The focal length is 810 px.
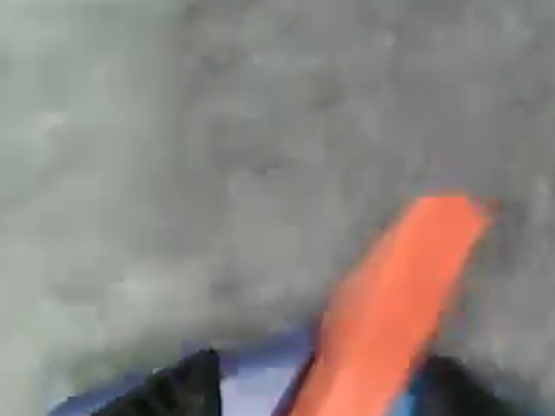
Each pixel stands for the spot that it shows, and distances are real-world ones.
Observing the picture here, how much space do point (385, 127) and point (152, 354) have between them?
0.183 feet

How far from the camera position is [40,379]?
0.143 meters

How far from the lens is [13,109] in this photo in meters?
0.127

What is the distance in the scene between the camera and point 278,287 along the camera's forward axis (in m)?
0.130

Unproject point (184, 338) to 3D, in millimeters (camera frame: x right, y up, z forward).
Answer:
(-16, -22, 136)

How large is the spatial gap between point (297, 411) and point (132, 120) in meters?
0.053

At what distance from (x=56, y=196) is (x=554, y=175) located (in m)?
0.077

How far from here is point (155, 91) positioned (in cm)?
12.3

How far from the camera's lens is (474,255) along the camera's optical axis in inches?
4.89

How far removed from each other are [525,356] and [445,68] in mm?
48

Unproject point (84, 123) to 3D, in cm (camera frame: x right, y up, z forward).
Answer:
(-3.0, 1.3, 12.6)

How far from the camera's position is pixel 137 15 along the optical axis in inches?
4.70

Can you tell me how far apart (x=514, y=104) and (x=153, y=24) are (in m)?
0.053

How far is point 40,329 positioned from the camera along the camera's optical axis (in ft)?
0.457

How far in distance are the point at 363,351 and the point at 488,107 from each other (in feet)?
0.129

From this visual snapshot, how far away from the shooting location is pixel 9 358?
142 mm

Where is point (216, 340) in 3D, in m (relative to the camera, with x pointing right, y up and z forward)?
(-0.010, -0.022, 0.135)

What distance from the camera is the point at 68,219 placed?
13.1cm
